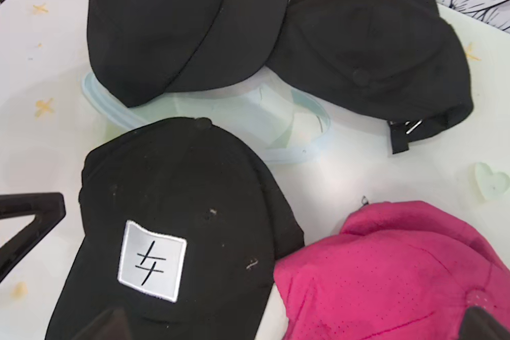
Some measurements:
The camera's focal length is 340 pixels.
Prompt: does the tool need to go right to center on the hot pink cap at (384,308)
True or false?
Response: True.

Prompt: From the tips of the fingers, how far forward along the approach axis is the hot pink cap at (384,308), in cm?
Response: 9.5

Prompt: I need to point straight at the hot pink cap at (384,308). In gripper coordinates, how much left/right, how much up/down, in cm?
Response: right by 6.1, down by 12.2

